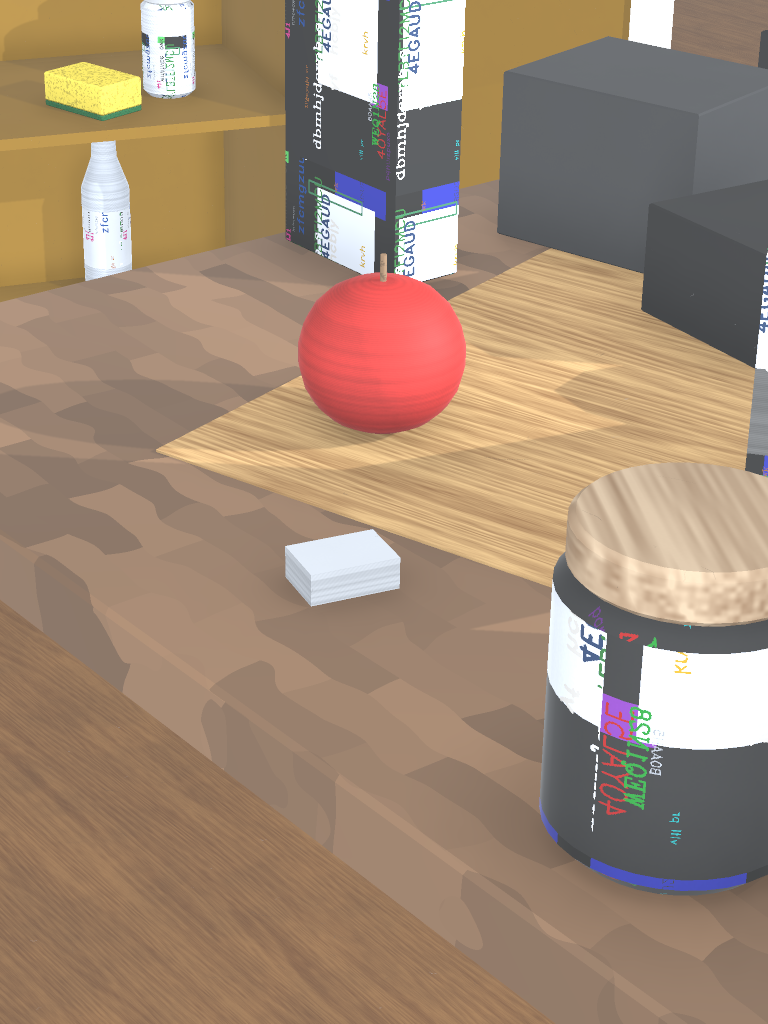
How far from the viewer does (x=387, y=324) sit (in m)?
0.793

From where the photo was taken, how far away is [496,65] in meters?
2.339

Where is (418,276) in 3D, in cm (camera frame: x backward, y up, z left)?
(-97.1, 10.4, -1.5)

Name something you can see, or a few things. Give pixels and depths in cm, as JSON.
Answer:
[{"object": "box", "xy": [622, 142], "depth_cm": 96.8}, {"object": "block", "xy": [342, 567], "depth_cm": 70.9}]

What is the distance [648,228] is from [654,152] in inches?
1.95

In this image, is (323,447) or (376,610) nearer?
(376,610)

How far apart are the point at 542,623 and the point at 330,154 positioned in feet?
1.126

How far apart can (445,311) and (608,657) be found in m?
0.287

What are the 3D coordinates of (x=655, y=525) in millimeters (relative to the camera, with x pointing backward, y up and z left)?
(-552, -3, -68)

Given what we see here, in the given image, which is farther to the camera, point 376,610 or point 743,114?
point 743,114

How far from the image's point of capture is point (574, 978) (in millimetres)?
557

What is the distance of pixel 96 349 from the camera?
89.9 cm

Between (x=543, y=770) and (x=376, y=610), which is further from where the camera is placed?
(x=376, y=610)

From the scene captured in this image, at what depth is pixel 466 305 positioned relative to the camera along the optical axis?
0.948 metres

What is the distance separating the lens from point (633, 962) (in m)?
0.549

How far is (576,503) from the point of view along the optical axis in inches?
22.12

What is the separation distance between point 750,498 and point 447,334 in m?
0.255

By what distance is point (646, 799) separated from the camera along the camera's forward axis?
556mm
